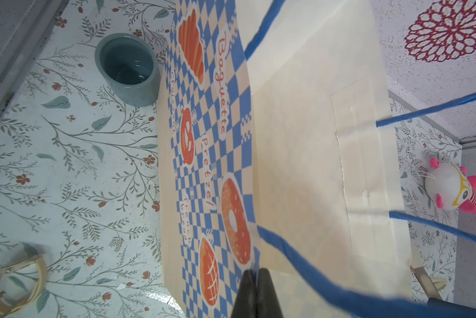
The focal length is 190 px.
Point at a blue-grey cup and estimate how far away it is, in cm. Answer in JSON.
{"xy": [126, 61], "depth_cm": 31.4}
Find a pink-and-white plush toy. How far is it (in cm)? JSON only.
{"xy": [450, 188], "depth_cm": 51.8}
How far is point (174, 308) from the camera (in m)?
0.330
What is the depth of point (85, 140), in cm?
30.9
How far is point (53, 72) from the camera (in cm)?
30.4
